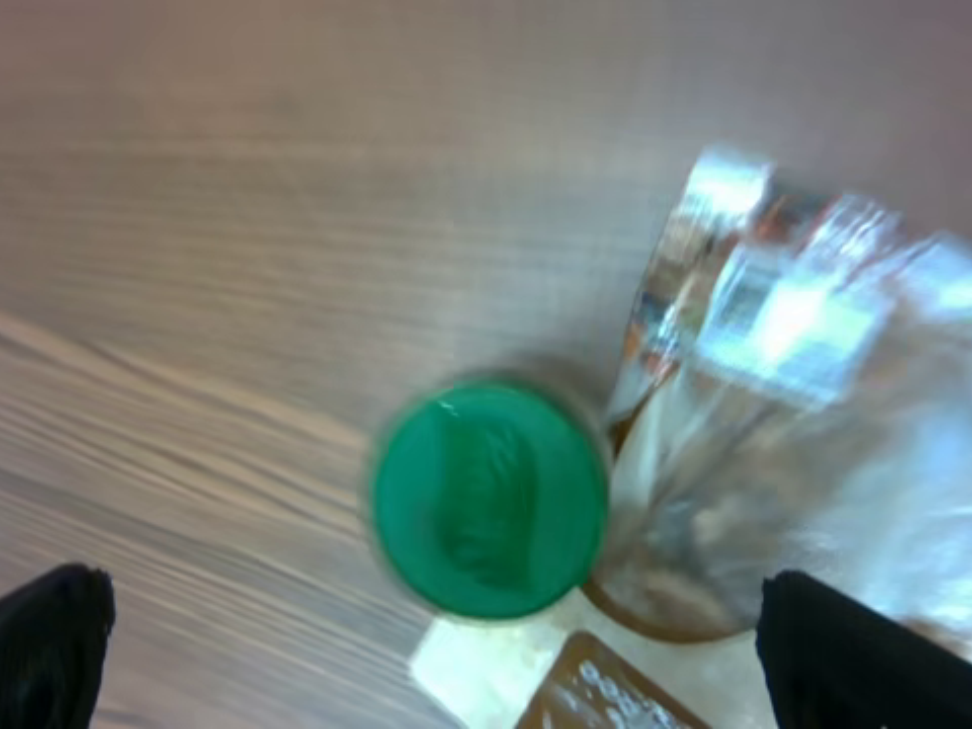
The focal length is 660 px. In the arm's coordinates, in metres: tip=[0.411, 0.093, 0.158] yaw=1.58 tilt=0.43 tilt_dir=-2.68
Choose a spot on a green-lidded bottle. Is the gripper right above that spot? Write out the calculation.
Green-lidded bottle: at (491, 464)
Spot straight below the gripper: (506, 486)
Gap right in the picture ≈ -0.004 m
Gap up in the picture ≈ 0.005 m
Picture right, in the arm's axes = (cos(yaw), sin(yaw)) = (cos(1.58), sin(1.58)) = (-0.009, 1.000)
Picture up, in the arm's axes = (-sin(yaw), cos(yaw)) = (-1.000, -0.009)
Move = gap right × picture right + gap up × picture up = -0.004 × (-0.009, 1.000) + 0.005 × (-1.000, -0.009) = (-0.005, -0.004) m
Goal = tip + move = (0.411, 0.093) + (-0.005, -0.004) = (0.406, 0.089) m
Distance to move = √((-0.005)² + (-0.004)²) = 0.006 m
Lined up (within 0.02 m)? 0.006 < 0.02, so yes
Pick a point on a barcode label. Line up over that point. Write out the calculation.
Barcode label: at (788, 333)
Spot straight below the gripper: (506, 486)
Gap right in the picture ≈ 0.081 m
Gap up in the picture ≈ 0.039 m
Picture right, in the arm's axes = (cos(yaw), sin(yaw)) = (cos(1.58), sin(1.58)) = (-0.009, 1.000)
Picture up, in the arm's axes = (-sin(yaw), cos(yaw)) = (-1.000, -0.009)
Move = gap right × picture right + gap up × picture up = 0.081 × (-0.009, 1.000) + 0.039 × (-1.000, -0.009) = (-0.040, 0.081) m
Goal = tip + move = (0.411, 0.093) + (-0.040, 0.081) = (0.371, 0.174) m
Distance to move = √((-0.040)² + 0.081²) = 0.090 m
Lined up before moving (within 0.02 m)? 0.090 ≥ 0.02, so no
